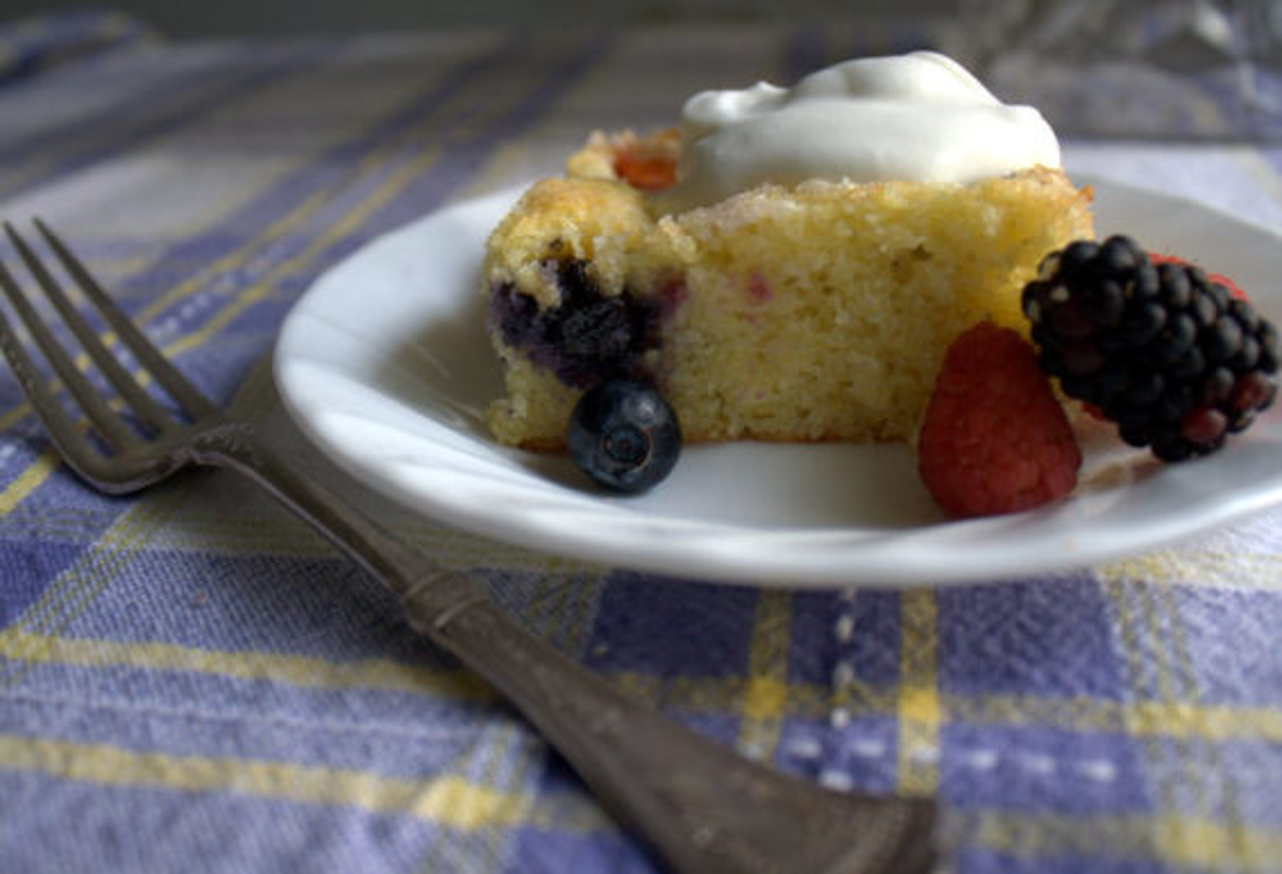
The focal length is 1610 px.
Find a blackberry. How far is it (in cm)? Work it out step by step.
Position in the image: (1151, 346)
Endpoints: (1038, 275), (1260, 409)
Apparent size = sqrt((1260 - 1038)^2 + (409 - 275)^2) = 259 px
Actual size ≈ 2.9 cm
Distance from the camera = focal length * actual size / apparent size = 1610 * 2.9 / 259 = 18.0 cm
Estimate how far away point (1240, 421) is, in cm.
17.8
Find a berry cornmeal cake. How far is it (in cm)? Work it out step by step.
Position in the image: (779, 257)
Endpoints: (493, 339), (1065, 175)
Apparent size = sqrt((1065 - 493)^2 + (339 - 175)^2) = 595 px
Actual size ≈ 7.9 cm
Distance from the camera = focal length * actual size / apparent size = 1610 * 7.9 / 595 = 21.4 cm
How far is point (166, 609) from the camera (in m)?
0.18
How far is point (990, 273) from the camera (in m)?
0.20
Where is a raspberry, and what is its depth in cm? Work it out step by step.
Position in the image: (994, 430)
Endpoints: (983, 323), (1004, 511)
Apparent size = sqrt((1004 - 983)^2 + (511 - 323)^2) = 189 px
Actual size ≈ 2.2 cm
Distance from the camera = focal length * actual size / apparent size = 1610 * 2.2 / 189 = 18.7 cm
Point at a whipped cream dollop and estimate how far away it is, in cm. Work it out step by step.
Position in the image: (858, 130)
Endpoints: (686, 144), (1044, 121)
Apparent size = sqrt((1044 - 686)^2 + (144 - 121)^2) = 359 px
Actual size ≈ 4.7 cm
Distance from the camera = focal length * actual size / apparent size = 1610 * 4.7 / 359 = 21.1 cm
